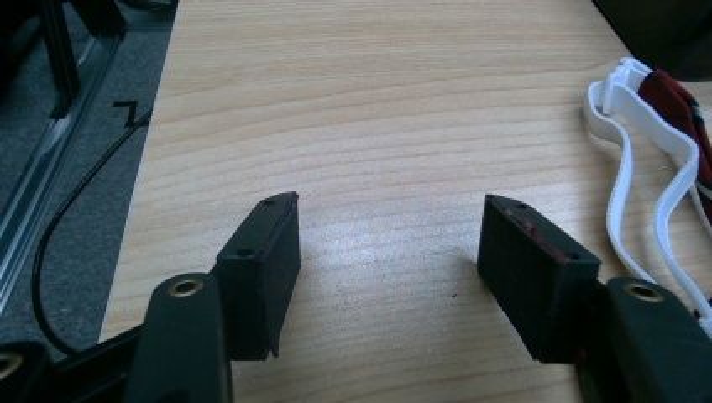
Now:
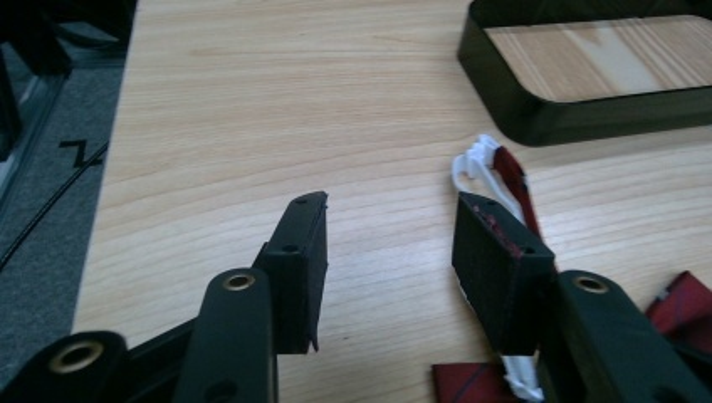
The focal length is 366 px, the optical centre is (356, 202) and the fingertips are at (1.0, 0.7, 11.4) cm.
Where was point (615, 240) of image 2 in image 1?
out of view
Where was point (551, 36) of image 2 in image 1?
out of view
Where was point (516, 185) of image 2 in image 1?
[683, 118]
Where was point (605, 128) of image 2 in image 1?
out of view
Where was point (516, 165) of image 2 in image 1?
[680, 92]
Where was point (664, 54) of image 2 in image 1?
out of view
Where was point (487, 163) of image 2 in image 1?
[631, 95]
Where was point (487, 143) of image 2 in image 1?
[634, 67]
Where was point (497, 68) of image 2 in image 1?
out of view
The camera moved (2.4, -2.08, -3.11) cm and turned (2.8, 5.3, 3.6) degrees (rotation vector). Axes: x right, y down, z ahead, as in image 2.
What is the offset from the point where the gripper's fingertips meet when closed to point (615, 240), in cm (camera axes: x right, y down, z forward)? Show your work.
Match in image 1: out of view, so can't triangulate
Depth by eye ≈ 16.6 cm
Right of the camera ≈ 11.9 cm
Down from the camera ≈ 1.8 cm
From the fingertips = (right, down, depth) - fingertips = (11.9, 1.8, 16.6) - (1.0, 0.7, 11.4) = (10.9, 1.1, 5.2) cm
Between the fingers? no
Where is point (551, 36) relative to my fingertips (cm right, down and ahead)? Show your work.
Match in image 1: out of view, so can't triangulate
Depth by eye ≈ 23.8 cm
Right of the camera ≈ 12.8 cm
Down from the camera ≈ -10.9 cm
From the fingertips = (right, down, depth) - fingertips = (12.8, -10.9, 23.8) - (1.0, 0.7, 11.4) = (11.8, -11.6, 12.4) cm
Between the fingers? no
